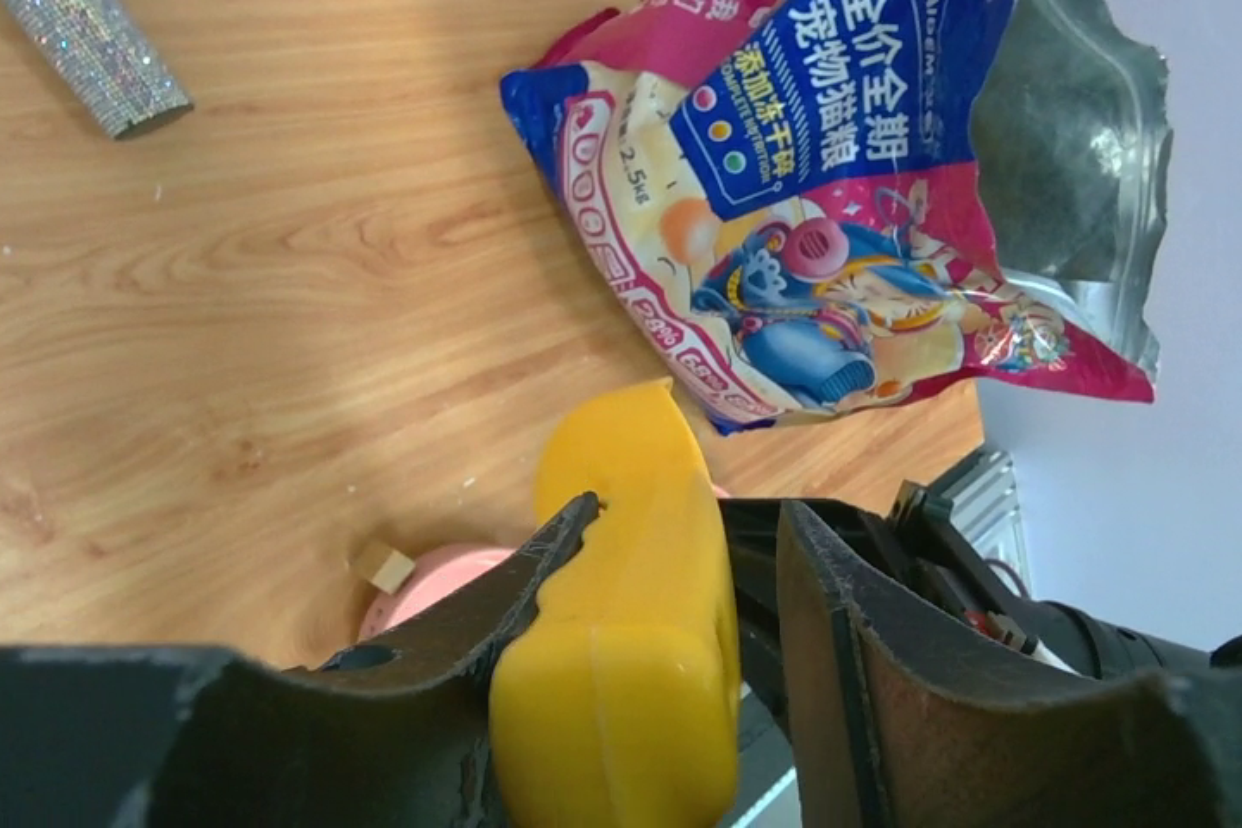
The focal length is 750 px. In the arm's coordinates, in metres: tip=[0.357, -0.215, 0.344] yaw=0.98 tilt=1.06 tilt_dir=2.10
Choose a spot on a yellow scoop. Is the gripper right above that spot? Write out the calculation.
Yellow scoop: at (613, 697)
Spot straight below the gripper: (311, 453)
Offset right in the image ≈ -0.051 m, after correcting for the viewing angle (in raw pixels, the point is right of the landing spot)
Offset up in the image ≈ -0.012 m
Image right, in the arm's axes = (cos(yaw), sin(yaw)) = (cos(0.98), sin(0.98)) = (0.557, 0.830)
Image up, in the arm's axes = (-sin(yaw), cos(yaw)) = (-0.830, 0.557)
Move = offset right · image right + offset up · image up = -0.051 · (0.557, 0.830) + (-0.012) · (-0.830, 0.557) = (-0.018, -0.049) m
New position = tip + move = (0.357, -0.215) + (-0.018, -0.049) = (0.339, -0.264) m
Distance to move = √((-0.018)² + (-0.049)²) = 0.052 m
Lined up (within 0.02 m)? 0.052 ≥ 0.02, so no
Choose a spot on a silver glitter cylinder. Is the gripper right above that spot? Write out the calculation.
Silver glitter cylinder: at (99, 52)
Spot straight below the gripper: (311, 453)
Offset right in the image ≈ -0.096 m
Offset up in the image ≈ 0.173 m
Image right, in the arm's axes = (cos(yaw), sin(yaw)) = (cos(0.98), sin(0.98)) = (0.557, 0.830)
Image up, in the arm's axes = (-sin(yaw), cos(yaw)) = (-0.830, 0.557)
Move = offset right · image right + offset up · image up = -0.096 · (0.557, 0.830) + 0.173 · (-0.830, 0.557) = (-0.197, 0.017) m
New position = tip + move = (0.357, -0.215) + (-0.197, 0.017) = (0.160, -0.198) m
Distance to move = √((-0.197)² + 0.017²) = 0.198 m
Lined up (within 0.02 m)? 0.198 ≥ 0.02, so no
